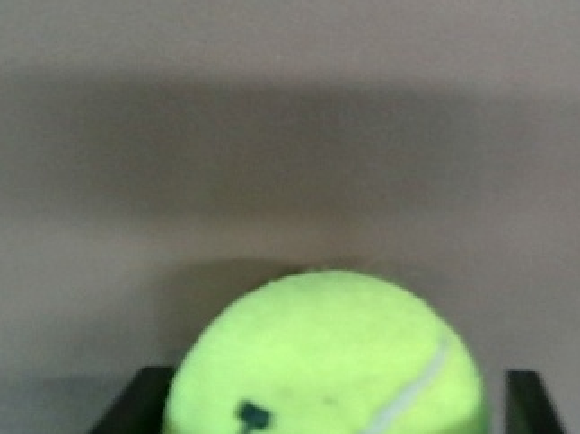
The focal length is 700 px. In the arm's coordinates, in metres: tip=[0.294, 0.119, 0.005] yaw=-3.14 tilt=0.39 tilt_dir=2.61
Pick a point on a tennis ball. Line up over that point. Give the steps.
Tennis ball: pixel (325, 429)
Going straight down, the gripper lands at: (346, 397)
Gap right in the image ~ -0.015 m
Gap up in the image ~ 0.024 m (as if seen from straight overhead; perspective puts the point's pixel below the landing spot)
Image right, in the arm's axes = (cos(yaw), sin(yaw)) = (cos(-3.14), sin(-3.14)) = (-1.000, -0.002)
Image up, in the arm's axes = (-sin(yaw), cos(yaw)) = (0.002, -1.000)
Move = gap right * image right + gap up * image up = -0.015 * (-1.000, -0.002) + 0.024 * (0.002, -1.000) = (0.015, -0.024) m
New position = tip + move = (0.294, 0.119) + (0.015, -0.024) = (0.309, 0.095) m
Length of the move = sqrt(0.015**2 + (-0.024)**2) = 0.028 m
Lined up to begin with (within 0.02 m)? 0.028 >= 0.02, so no
